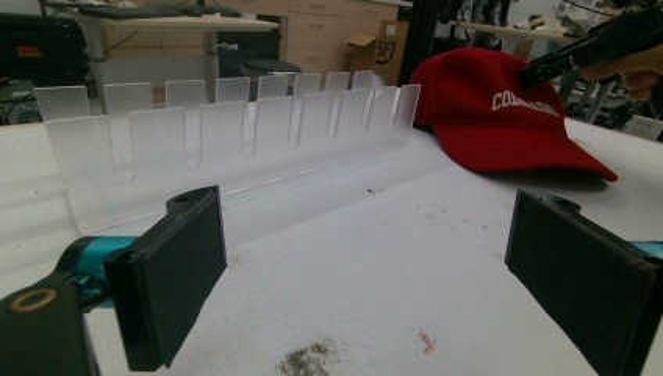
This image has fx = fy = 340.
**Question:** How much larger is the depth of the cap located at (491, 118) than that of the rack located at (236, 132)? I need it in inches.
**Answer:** ~5.6 inches.

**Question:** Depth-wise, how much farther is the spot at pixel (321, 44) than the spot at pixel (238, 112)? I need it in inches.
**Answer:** ~113.2 inches.

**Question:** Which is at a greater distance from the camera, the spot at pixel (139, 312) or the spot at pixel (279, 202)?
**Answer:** The spot at pixel (279, 202).

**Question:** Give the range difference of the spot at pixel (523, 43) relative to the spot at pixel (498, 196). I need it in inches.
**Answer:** ~79.5 inches.

